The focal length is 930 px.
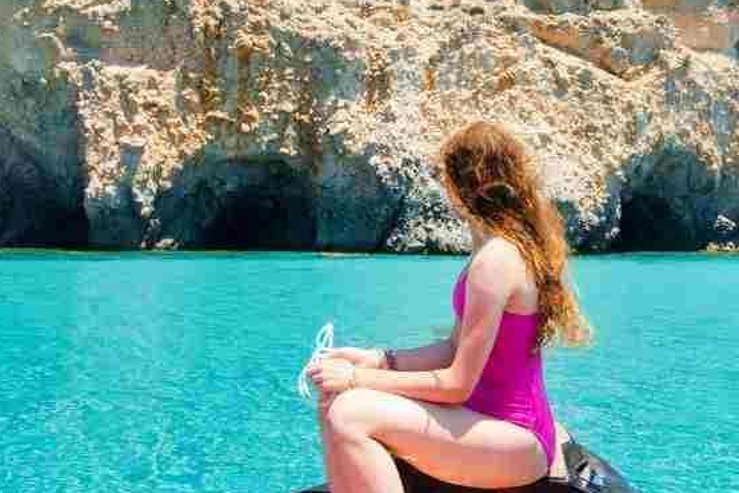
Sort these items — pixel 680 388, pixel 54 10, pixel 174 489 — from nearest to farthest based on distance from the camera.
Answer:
1. pixel 174 489
2. pixel 680 388
3. pixel 54 10

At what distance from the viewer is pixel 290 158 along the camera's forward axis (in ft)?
90.7

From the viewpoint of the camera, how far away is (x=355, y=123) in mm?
27099

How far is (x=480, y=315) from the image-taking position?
2.85 metres

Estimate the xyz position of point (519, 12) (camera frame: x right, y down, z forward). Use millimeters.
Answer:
(4910, -7632, 29558)

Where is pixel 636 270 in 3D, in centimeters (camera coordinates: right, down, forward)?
(612, 55, 2097)

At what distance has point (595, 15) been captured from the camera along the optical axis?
98.5 ft

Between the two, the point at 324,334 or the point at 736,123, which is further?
the point at 736,123

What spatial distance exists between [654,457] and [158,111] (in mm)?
22688

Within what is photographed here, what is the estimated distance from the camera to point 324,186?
27.9m

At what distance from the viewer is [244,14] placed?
27320 millimetres

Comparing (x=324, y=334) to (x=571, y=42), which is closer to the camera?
(x=324, y=334)

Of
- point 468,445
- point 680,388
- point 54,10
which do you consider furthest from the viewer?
point 54,10

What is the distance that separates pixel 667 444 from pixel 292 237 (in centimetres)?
2490

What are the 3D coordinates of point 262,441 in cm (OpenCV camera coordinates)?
(-69, 128, 657)

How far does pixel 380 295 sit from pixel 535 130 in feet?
47.6

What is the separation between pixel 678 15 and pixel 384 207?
43.1 feet

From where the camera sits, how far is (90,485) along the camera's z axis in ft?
18.8

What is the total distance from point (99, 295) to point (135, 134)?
12345mm

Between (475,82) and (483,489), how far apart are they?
2655 cm

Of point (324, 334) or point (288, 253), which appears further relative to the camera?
point (288, 253)

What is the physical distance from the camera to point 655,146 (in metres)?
28.9

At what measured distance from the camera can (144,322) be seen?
11852mm
